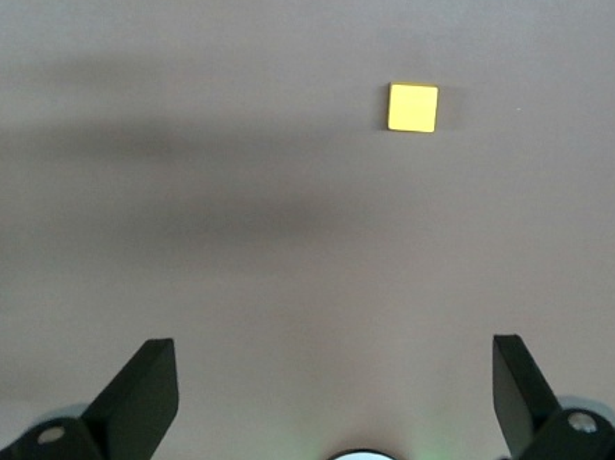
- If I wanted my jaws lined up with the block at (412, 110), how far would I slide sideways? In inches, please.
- It's 2.4 inches right.
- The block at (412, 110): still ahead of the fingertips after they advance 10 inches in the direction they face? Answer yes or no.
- yes
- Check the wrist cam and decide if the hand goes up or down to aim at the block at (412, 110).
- Go up to aim at the block at (412, 110).
